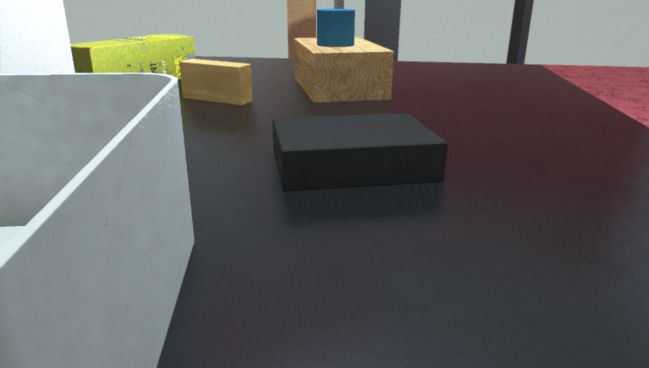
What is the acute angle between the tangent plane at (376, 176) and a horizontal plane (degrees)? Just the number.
90

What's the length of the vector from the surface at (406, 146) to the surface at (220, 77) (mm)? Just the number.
264

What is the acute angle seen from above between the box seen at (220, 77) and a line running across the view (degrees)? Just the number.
26

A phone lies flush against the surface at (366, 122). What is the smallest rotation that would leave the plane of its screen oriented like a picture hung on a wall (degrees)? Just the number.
90

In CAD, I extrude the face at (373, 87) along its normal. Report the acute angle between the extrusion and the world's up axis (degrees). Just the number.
90

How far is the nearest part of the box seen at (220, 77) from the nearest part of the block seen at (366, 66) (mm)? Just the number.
62

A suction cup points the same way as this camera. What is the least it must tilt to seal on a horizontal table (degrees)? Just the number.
68

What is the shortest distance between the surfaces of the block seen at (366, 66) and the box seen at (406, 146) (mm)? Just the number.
156

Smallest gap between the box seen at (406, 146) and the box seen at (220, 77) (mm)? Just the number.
152

